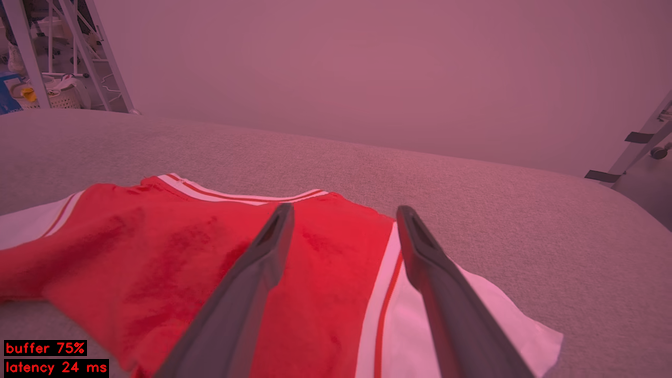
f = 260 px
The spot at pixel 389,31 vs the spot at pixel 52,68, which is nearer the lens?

spot at pixel 389,31

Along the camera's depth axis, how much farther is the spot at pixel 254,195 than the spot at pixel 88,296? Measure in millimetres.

86

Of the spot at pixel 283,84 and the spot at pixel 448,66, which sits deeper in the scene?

spot at pixel 283,84

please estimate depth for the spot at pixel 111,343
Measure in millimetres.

134

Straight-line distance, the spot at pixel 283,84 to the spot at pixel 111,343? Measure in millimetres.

489

